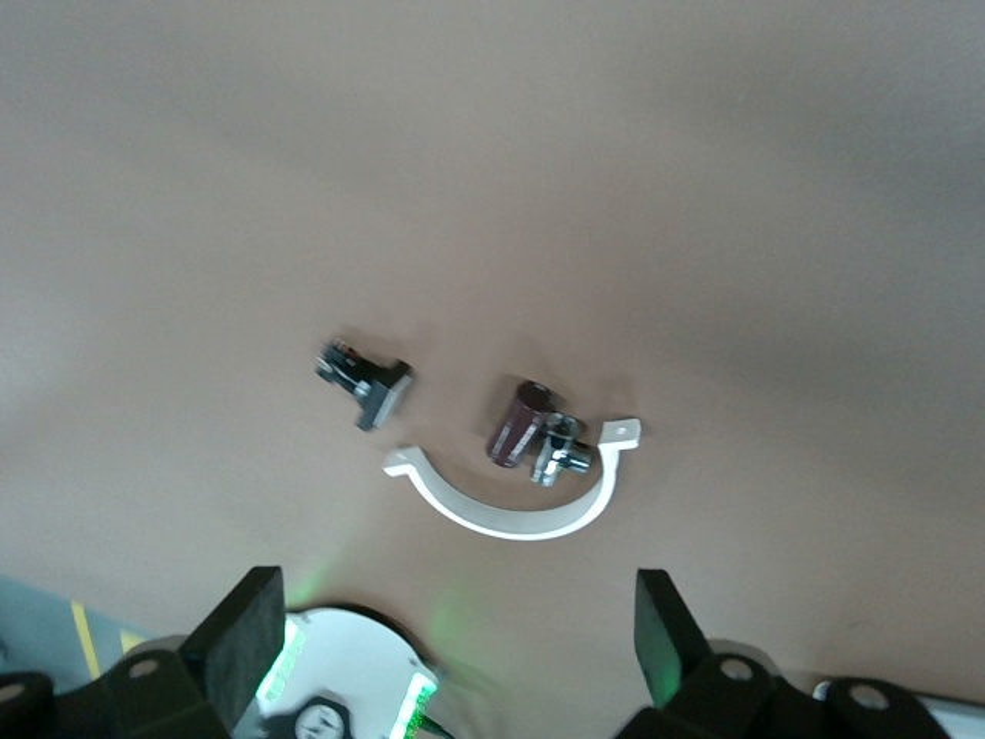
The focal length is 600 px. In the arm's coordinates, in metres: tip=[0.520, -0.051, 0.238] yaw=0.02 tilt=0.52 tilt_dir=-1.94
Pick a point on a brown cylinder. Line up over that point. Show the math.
Brown cylinder: pixel (520, 421)
Going straight down, the gripper lands at: (562, 269)
Error right in the image: about -0.021 m
Error up in the image: about -0.103 m
Image right, in the arm's axes = (cos(yaw), sin(yaw)) = (cos(0.02), sin(0.02)) = (1.000, 0.020)
Image up, in the arm's axes = (-sin(yaw), cos(yaw)) = (-0.020, 1.000)
Move = error right * image right + error up * image up = -0.021 * (1.000, 0.020) + (-0.103) * (-0.020, 1.000) = (-0.019, -0.103) m
New position = tip + move = (0.520, -0.051) + (-0.019, -0.103) = (0.501, -0.154) m
Length of the move = sqrt((-0.019)^2 + (-0.103)^2) = 0.105 m
Lined up before moving (within 0.02 m)? 0.105 >= 0.02, so no
